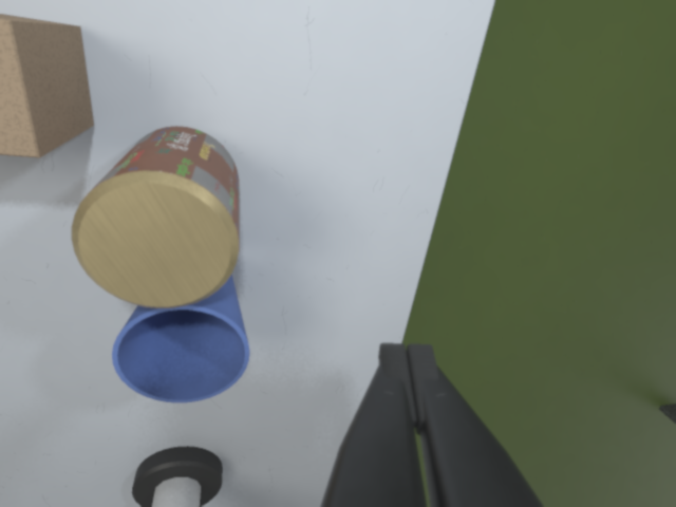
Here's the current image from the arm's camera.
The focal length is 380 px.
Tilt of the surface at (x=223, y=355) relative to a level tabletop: 82°
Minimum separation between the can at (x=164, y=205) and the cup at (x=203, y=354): 0.4 inches
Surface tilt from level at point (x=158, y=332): 82°
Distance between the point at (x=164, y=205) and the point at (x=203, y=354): 5.9 inches
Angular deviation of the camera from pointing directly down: 32°
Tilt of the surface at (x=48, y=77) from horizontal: 90°
